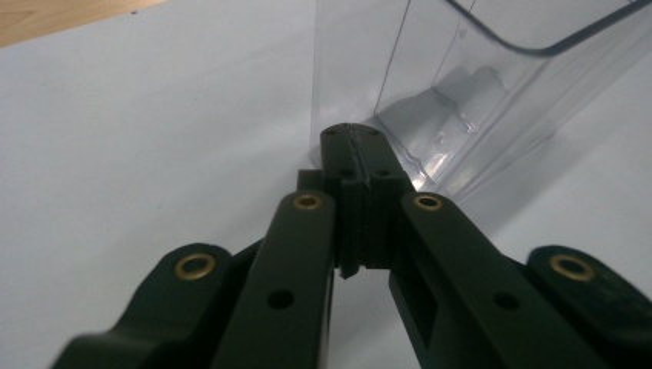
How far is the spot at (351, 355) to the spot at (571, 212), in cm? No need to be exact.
12
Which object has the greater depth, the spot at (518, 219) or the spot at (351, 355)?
spot at (518, 219)
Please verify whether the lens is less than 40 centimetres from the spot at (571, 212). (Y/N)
Y
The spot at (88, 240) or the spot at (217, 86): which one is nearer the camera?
spot at (88, 240)
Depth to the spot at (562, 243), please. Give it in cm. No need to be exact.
15
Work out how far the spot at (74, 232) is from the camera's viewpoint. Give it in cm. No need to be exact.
13
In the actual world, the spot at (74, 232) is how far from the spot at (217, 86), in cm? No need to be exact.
9
